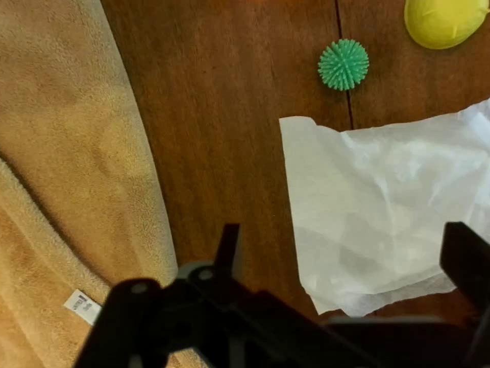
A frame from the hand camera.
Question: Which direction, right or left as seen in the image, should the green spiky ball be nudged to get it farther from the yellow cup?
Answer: left

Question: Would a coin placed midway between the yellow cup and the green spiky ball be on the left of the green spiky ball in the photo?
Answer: no

